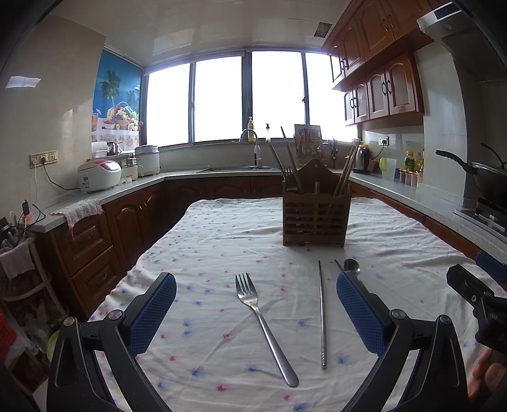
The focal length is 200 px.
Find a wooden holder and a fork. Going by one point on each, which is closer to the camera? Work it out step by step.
Wooden holder: pixel (314, 218), depth ≈ 43.3 cm
Fork: pixel (247, 293), depth ≈ 29.4 cm
Comparison: 29.4 < 43.3
Closer to the camera: fork
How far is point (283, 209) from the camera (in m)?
0.438
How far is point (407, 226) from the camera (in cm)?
51.4
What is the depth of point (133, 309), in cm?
6.5
